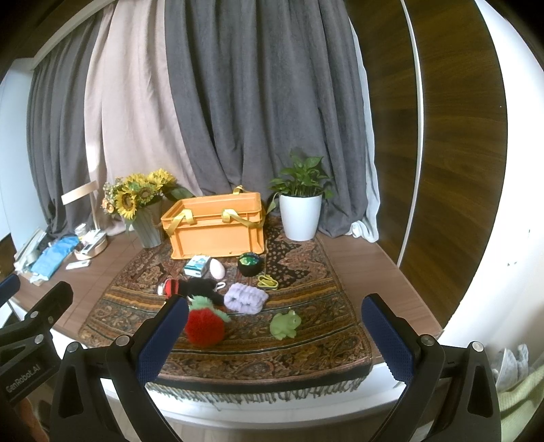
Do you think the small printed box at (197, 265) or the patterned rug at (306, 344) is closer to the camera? the patterned rug
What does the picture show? A robot gripper faces a curtained ledge with a patterned cloth, holding a crate, plants, soft toys and various small items.
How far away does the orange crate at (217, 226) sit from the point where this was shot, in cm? roughly 57.2 cm
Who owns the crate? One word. Unknown
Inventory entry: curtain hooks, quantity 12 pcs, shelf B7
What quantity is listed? The listed quantity is 12 pcs.
